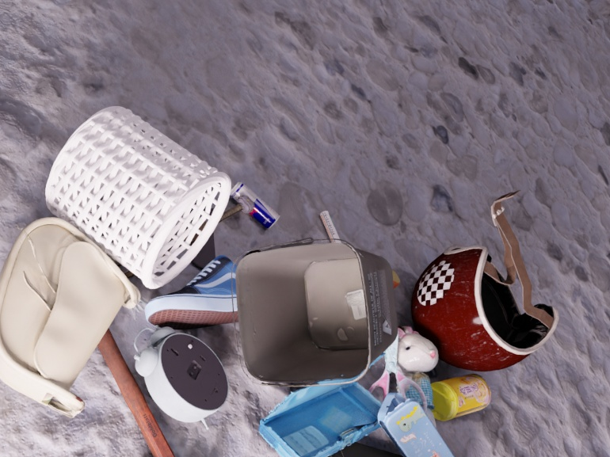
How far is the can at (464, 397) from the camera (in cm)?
126.7
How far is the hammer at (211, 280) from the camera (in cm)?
114.8
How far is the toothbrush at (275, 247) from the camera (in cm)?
126.4
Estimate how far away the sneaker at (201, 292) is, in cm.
110.0
